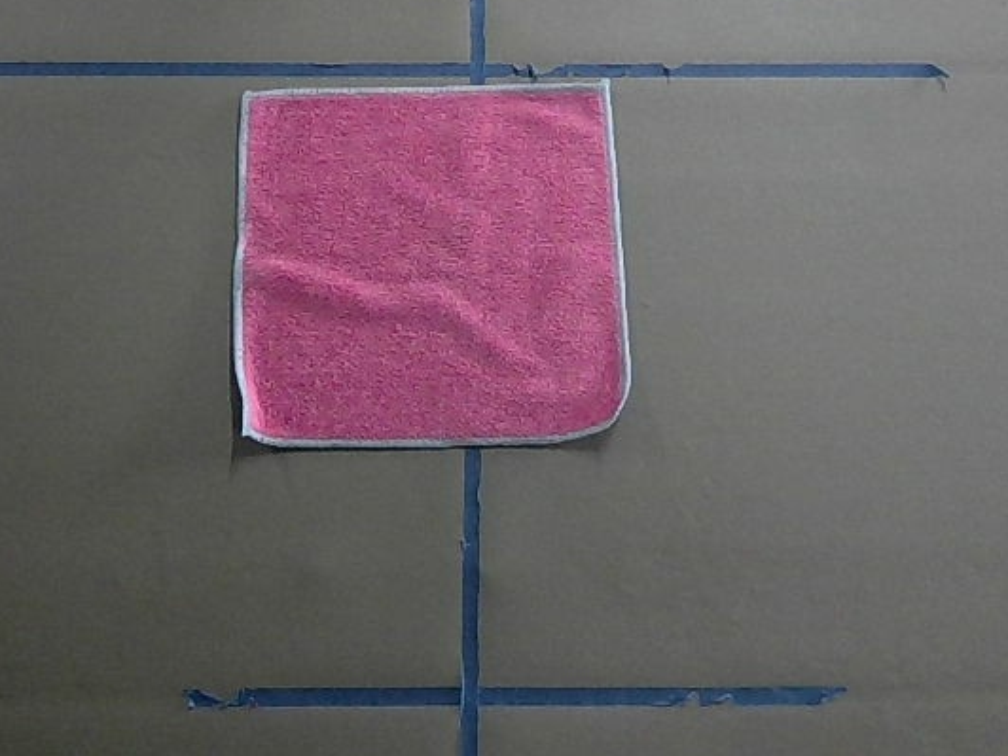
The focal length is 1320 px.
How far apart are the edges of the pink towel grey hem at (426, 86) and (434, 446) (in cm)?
24.0
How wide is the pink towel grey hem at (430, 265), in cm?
24.7
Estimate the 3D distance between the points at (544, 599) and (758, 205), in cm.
28.6
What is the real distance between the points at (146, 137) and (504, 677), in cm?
41.5
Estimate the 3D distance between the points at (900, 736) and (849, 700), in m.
0.034
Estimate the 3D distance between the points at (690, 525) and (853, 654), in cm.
11.7
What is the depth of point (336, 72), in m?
0.895
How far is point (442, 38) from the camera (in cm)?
90.2
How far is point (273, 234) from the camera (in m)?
0.852
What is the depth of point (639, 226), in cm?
85.8
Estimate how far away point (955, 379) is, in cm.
82.6
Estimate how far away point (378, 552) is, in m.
0.785
